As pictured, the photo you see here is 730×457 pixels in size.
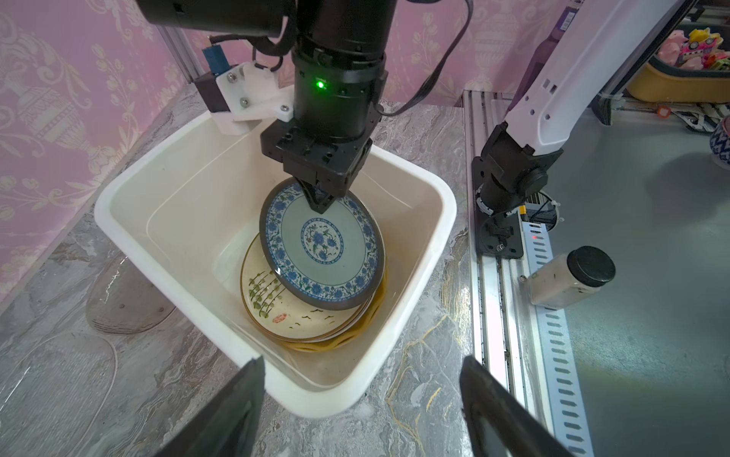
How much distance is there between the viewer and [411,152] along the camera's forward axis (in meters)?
0.535

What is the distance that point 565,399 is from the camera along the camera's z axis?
318mm

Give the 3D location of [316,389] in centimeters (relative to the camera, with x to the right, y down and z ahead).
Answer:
(-3.3, 11.1, 18.4)

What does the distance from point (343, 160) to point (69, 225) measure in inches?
23.71

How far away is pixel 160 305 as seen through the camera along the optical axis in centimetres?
39.0

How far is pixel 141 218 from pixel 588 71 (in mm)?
497

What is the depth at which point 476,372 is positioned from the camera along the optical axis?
83 mm

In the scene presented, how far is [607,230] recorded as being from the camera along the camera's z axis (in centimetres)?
43.2

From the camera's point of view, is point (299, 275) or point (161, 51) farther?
point (161, 51)

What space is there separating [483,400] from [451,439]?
30.3 cm

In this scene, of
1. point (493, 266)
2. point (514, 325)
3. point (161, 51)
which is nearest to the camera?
point (514, 325)

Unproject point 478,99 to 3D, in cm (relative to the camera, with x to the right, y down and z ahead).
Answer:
(27.8, -28.1, 61.3)

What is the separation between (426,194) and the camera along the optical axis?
0.274 metres

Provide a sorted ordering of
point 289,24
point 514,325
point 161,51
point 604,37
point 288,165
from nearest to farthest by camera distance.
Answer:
point 289,24 < point 288,165 < point 604,37 < point 514,325 < point 161,51

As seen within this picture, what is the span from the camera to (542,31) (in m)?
0.513

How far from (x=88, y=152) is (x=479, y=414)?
29.33 inches

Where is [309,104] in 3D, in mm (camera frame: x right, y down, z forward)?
(-35, -74, 169)

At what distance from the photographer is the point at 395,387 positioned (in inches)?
13.00

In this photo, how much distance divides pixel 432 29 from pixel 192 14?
576 millimetres

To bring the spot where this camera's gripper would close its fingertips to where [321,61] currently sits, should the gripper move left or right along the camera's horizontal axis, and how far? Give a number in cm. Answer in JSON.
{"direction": "left", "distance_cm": 2.4}

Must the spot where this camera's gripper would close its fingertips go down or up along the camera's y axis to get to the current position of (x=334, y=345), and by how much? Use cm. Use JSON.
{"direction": "down", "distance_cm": 8.4}

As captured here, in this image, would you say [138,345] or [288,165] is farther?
[138,345]

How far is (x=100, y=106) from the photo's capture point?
1.692ft

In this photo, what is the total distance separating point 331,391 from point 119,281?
1.443 ft

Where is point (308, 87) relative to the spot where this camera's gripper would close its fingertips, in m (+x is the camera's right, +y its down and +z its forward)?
(-0.034, -0.131, 0.066)

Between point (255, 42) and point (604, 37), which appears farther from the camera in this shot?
point (604, 37)

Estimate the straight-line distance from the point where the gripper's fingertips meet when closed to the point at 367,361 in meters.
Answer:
0.099
